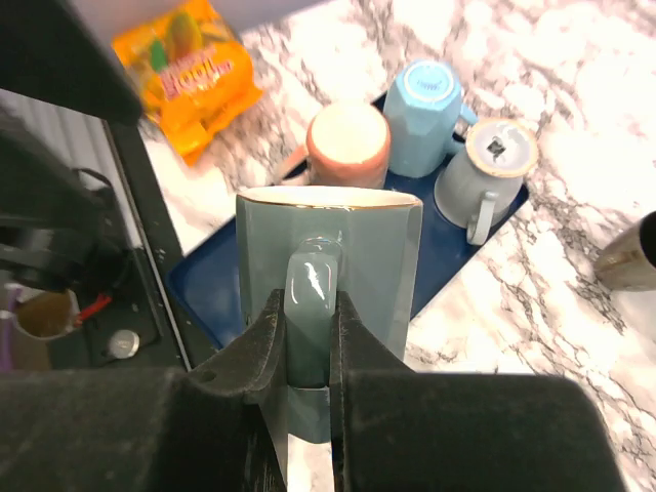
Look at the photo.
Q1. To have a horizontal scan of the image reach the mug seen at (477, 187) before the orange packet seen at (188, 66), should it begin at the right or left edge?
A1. Right

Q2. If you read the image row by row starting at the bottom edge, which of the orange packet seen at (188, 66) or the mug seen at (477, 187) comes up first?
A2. The mug

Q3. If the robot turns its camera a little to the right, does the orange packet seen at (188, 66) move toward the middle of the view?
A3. No

